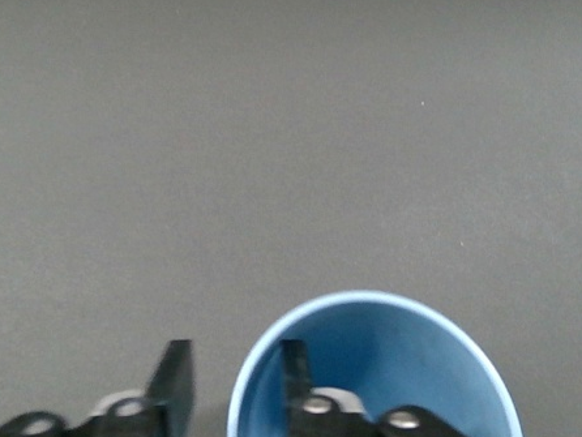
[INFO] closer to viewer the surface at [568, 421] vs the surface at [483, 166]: surface at [568, 421]
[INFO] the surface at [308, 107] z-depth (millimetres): 295
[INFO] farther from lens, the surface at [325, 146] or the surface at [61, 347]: surface at [325, 146]
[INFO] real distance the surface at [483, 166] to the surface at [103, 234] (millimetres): 213
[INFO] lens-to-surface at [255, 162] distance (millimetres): 279
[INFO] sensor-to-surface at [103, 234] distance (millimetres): 256
